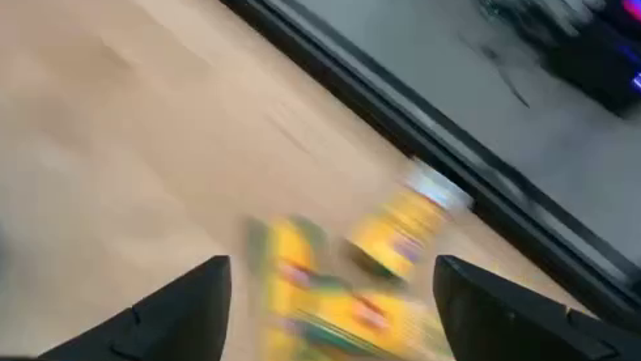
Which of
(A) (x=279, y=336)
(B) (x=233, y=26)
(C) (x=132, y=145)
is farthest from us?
(B) (x=233, y=26)

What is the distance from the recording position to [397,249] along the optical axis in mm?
259

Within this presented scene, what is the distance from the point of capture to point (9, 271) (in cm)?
20.7

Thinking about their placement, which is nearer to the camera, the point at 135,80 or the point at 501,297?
the point at 501,297

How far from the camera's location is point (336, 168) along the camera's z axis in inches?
12.12

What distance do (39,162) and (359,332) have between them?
0.214 metres

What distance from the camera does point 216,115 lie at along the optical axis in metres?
0.305

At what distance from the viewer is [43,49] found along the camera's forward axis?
0.296 metres

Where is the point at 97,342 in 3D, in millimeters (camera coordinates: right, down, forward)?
(-33, 24, 58)

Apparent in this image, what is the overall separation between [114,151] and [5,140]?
6.4 cm

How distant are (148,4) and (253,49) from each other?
0.097 meters

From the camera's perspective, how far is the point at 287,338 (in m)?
0.219

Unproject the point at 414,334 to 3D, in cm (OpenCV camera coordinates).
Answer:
(5.1, 8.4, 23.1)

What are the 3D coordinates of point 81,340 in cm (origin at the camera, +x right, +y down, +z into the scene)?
(-3.5, 2.4, 5.9)

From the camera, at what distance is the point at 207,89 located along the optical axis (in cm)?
31.7

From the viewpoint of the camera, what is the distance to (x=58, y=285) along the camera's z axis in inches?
8.30

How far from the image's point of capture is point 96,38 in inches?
12.45

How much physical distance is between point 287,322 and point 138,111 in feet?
0.583

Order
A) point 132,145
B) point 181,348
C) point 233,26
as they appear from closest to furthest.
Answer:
point 181,348, point 132,145, point 233,26

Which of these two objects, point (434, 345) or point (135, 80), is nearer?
point (434, 345)

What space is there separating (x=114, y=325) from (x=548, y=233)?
1.052ft

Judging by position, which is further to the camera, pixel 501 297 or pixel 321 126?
pixel 321 126

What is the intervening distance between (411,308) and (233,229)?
115 millimetres
